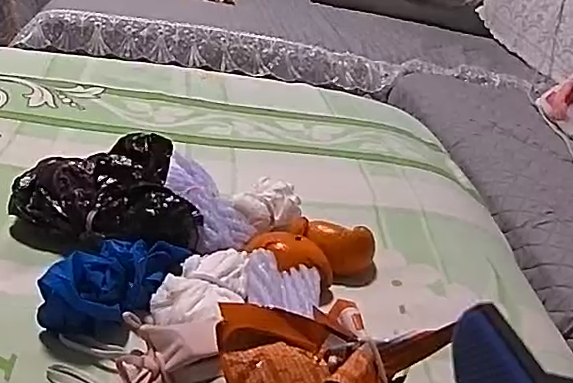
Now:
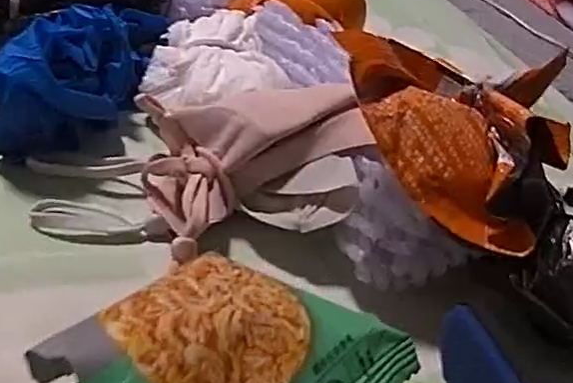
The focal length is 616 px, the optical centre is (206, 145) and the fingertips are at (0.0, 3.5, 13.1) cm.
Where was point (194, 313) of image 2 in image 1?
out of view
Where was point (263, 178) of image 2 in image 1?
[192, 379]
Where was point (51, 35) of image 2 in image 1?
[82, 264]
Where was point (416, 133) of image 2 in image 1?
[262, 375]
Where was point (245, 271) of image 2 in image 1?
out of view
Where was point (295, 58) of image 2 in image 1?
[259, 298]
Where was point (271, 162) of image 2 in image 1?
[197, 371]
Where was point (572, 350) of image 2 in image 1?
out of view
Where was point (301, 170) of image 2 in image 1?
[214, 380]
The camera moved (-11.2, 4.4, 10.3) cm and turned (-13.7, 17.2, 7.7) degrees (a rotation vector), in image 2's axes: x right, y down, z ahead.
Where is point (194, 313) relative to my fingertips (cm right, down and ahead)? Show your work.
In image 1: out of view, so can't triangulate
Depth by eye ≈ 12.8 cm
Right of the camera = (x - centre x) × depth / focal length = (194 - 206) × 12.8 / 616 = -0.2 cm
Down from the camera = (y - centre y) × depth / focal length = (313 - 145) × 12.8 / 616 = 3.5 cm
From the fingertips = (right, down, depth) - fingertips = (-0.2, 3.5, 12.8) - (0.0, 3.5, 13.1) = (-0.2, 0.0, -0.3) cm
Between the fingers? yes
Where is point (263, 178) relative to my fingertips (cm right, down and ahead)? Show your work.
In image 1: (192, 379)
Lens distortion: large, but it has little effect on this depth
Corrected for the turn = (192, 379) rotated by (13.7, -17.2, -7.7) degrees = (28, 240)
Parallax in x = 28 - 263 = -235 px
Pixels from centre = 28 - 206 = -178 px
Depth = (focal length × move right - pixels from centre × move ahead) / parallax = (616 × (-11.2) - (-178) × 10.3) / (-235) = (-6899.2 - (-1833.4)) / (-235) = -5065.8 / (-235) = 21.6 cm
Right of the camera = (x - centre x) × depth / focal length = (263 - 206) × 21.6 / 616 = 2.0 cm
Down from the camera = (y - centre y) × depth / focal length = (178 - 145) × 21.6 / 616 = 1.2 cm
From the fingertips = (right, down, depth) - fingertips = (2.0, 1.2, 21.6) - (0.0, 3.5, 13.1) = (2.0, -2.3, 8.5) cm
Between the fingers? no
